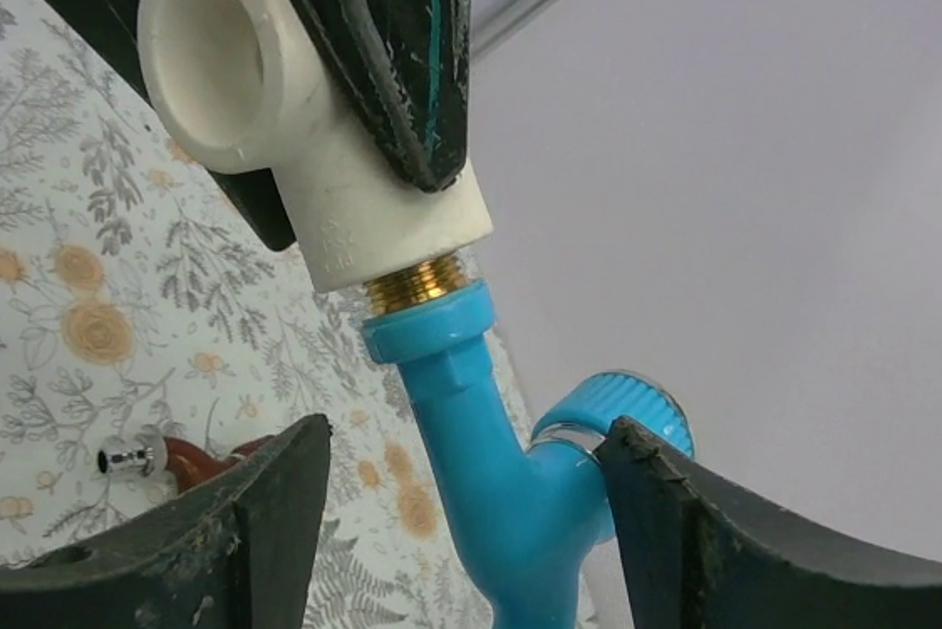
Counting the bright blue faucet located at [528, 512] and the white fitting located at [240, 88], how many lie further left in the image than the white fitting located at [240, 88]: one or none? Answer: None.
Treated as a south-up map, would the white fitting located at [240, 88] lie to the north of the bright blue faucet located at [528, 512]? Answer: No.
Putting the white fitting located at [240, 88] into the spot the bright blue faucet located at [528, 512] currently occupies means moving it which way in the image, right or left? Answer: Right.
